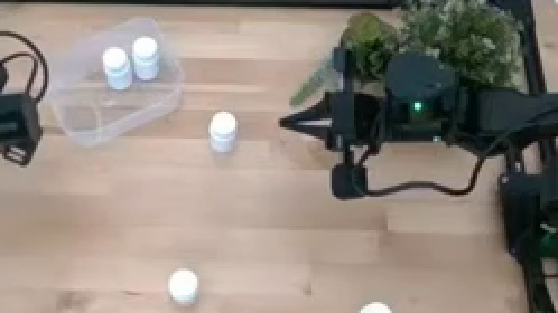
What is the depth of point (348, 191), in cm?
85.9
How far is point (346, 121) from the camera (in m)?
0.816
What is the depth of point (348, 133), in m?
0.816
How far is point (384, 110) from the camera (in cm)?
85.6
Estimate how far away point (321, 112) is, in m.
0.890
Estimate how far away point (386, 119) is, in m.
0.853
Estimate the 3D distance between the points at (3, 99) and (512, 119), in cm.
56.4
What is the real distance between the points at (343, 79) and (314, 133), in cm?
7.8
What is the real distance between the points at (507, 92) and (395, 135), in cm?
13.4
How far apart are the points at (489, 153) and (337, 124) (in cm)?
17.6
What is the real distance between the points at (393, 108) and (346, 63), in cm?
8.0
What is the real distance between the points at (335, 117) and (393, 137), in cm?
8.7
